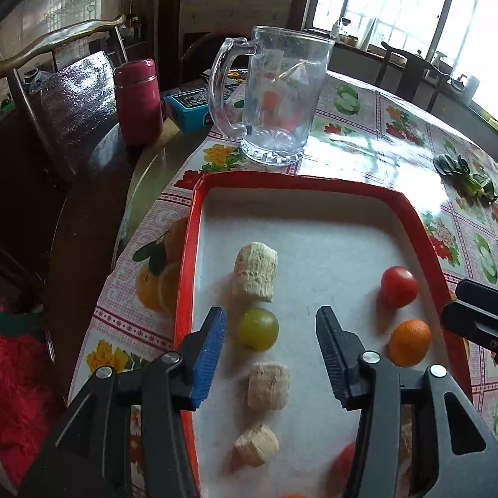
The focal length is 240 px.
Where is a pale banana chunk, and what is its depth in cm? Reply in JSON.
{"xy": [254, 273], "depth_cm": 14.8}
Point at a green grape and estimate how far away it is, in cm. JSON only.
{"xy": [258, 328], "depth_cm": 13.3}
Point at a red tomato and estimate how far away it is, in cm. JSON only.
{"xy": [399, 287], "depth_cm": 15.9}
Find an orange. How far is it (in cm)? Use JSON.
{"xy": [409, 343], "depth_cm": 13.2}
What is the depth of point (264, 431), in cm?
10.2
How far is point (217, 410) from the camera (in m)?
0.119
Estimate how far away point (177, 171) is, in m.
0.236
